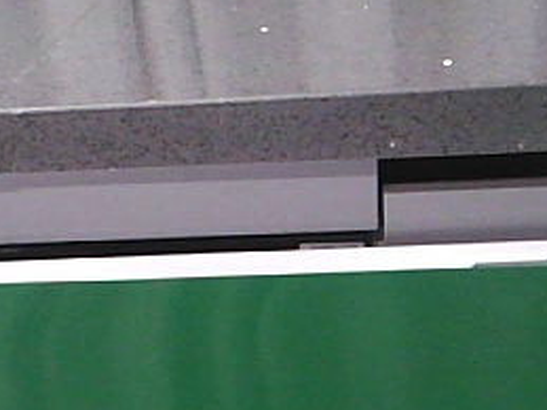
how far away is the surface at <159, 87> from the camera in this shot
[A] 987 millimeters
[B] 622 millimeters
[C] 392 millimeters
[D] 247 millimeters
[B]
Which is farther from the spot the photo was taken from, the surface at <290, 153> or the surface at <26, 332>?
[A] the surface at <26, 332>
[B] the surface at <290, 153>
[B]
I want to know how far the surface at <478, 140> is from the camera.
[A] 585 millimeters
[B] 1255 millimeters
[A]
Next, the distance between the surface at <309, 212> and the surface at <533, 318>.
[A] 489 millimeters
[B] 248 millimeters
[B]
How much is the distance from the surface at <155, 123> to the surface at <290, 153>?
[A] 79 millimeters
[B] 15 millimeters
[C] 26 millimeters
[D] 46 millimeters
[A]
how far between the surface at <26, 332> and the surface at <159, 87>
[A] 149 millimeters
[B] 254 millimeters
[B]
